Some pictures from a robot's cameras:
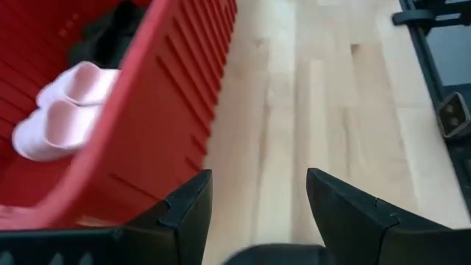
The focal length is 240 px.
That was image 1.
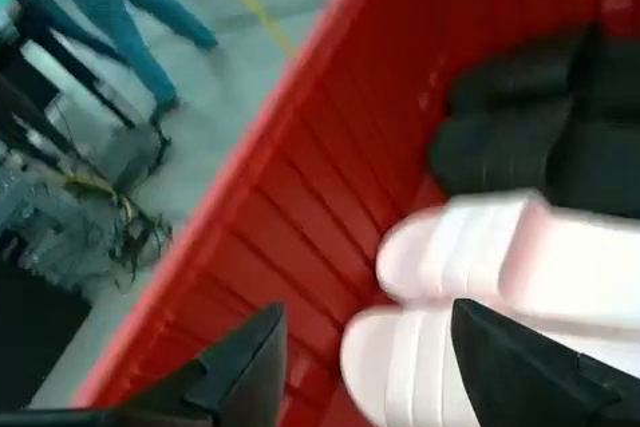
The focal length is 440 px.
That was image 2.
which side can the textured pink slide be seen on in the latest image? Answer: Right
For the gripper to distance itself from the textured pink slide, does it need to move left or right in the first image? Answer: Right
